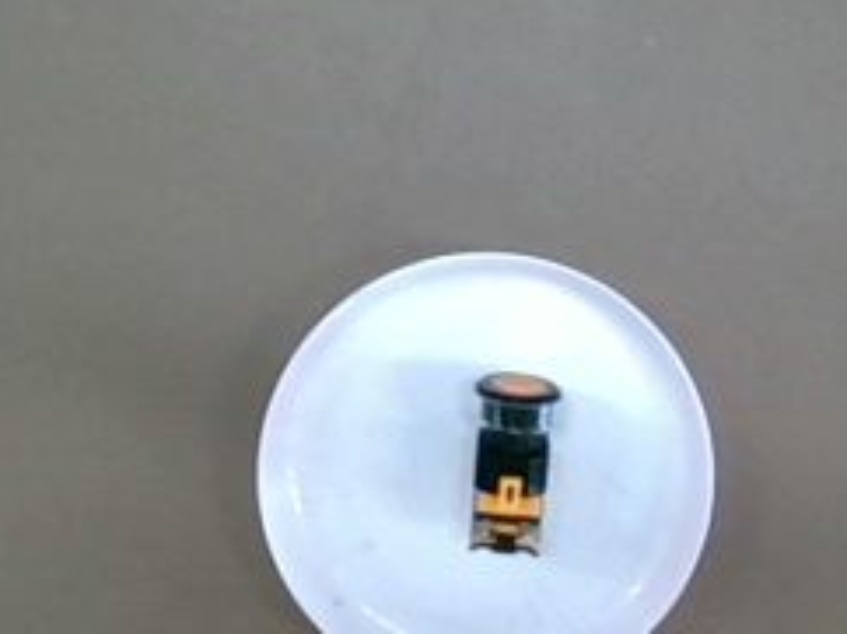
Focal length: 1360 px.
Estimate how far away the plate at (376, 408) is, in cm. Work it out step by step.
Real size ~ 18.4 cm
Edges: (260, 476), (712, 476)
Size in the image = 712 - 260 = 452 px
Depth = focal length * real size / size in the image = 1360 * 18.4 / 452 = 55.4 cm
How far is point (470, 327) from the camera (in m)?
0.554
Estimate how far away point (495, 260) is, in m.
0.544
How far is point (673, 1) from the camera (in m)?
0.546
